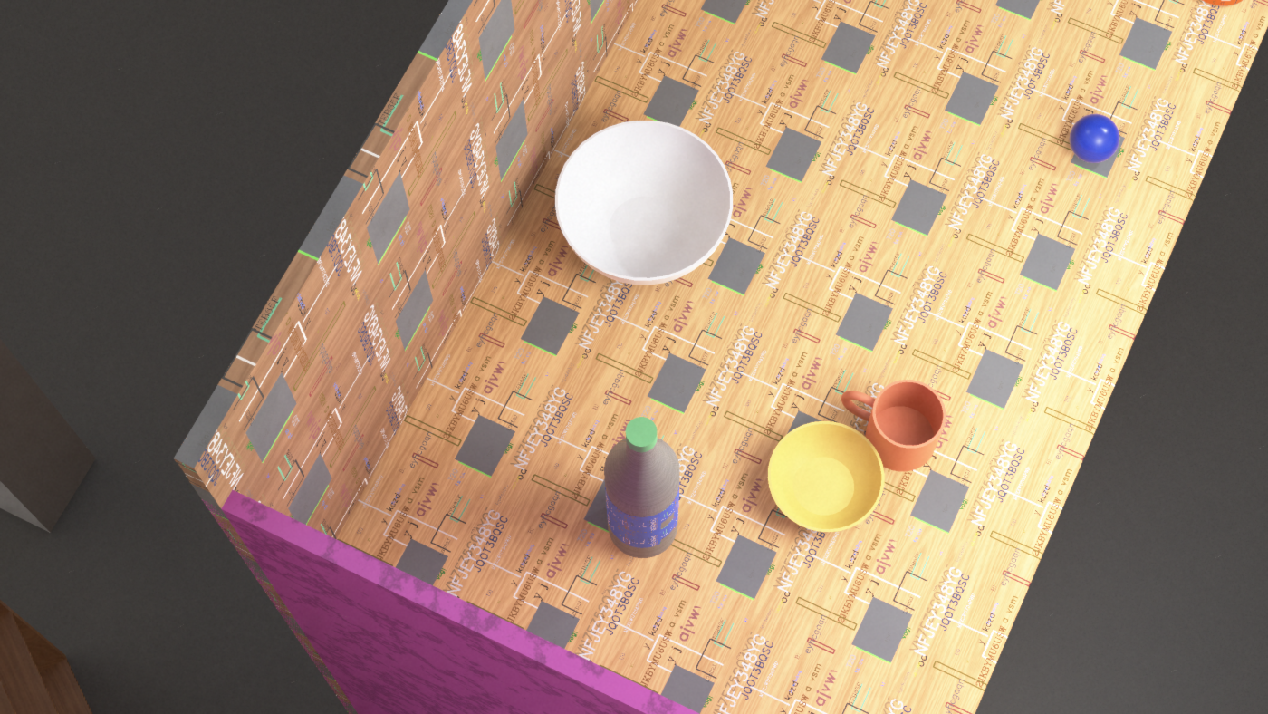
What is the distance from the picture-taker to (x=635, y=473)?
1.958 metres

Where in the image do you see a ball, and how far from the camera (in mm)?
(1094,138), 2288 mm

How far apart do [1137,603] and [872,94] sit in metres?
1.073

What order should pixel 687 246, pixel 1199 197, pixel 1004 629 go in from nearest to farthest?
pixel 1004 629
pixel 687 246
pixel 1199 197

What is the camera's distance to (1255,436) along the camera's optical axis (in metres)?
3.141

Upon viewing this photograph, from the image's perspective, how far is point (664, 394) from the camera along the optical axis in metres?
2.234

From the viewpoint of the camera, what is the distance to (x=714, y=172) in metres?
2.273

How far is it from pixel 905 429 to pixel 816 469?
0.359 feet

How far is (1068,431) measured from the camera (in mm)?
2213

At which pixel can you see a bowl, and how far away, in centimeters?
(644, 202), 231.7 centimeters

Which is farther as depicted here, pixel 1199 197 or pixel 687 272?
pixel 1199 197

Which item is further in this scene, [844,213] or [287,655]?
[287,655]

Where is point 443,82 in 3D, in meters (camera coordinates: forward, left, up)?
(1.867, 0.177, 0.255)

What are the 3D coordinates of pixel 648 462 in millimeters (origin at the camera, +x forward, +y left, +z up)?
(1940, -14, -102)

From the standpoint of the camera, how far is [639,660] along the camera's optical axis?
2.123 m

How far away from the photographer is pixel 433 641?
6.188 feet

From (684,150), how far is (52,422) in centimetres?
116.5

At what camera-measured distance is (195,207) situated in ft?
10.840

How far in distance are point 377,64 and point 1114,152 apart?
1.496 m
